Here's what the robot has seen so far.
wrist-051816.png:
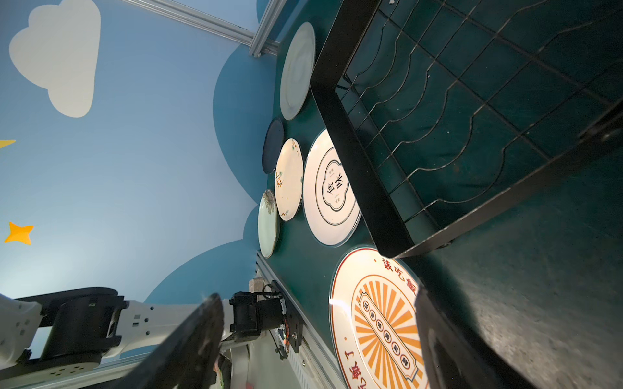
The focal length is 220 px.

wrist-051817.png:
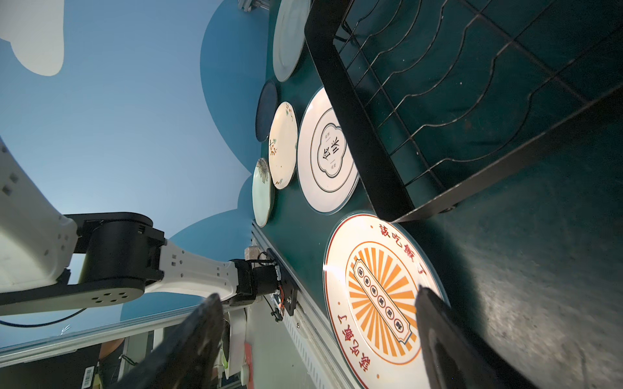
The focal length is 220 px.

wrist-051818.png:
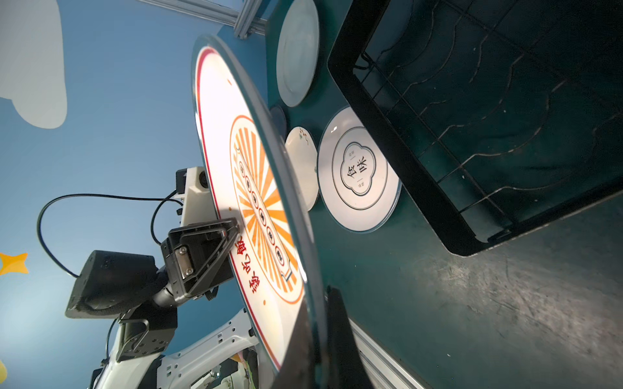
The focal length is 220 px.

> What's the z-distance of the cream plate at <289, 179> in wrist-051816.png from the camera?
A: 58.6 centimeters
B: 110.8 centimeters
A
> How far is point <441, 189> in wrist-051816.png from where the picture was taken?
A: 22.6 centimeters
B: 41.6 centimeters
A
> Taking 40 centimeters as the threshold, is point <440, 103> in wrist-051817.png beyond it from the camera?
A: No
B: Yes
A
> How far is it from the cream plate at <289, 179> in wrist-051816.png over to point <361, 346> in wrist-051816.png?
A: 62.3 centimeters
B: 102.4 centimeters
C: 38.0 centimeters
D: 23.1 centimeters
C
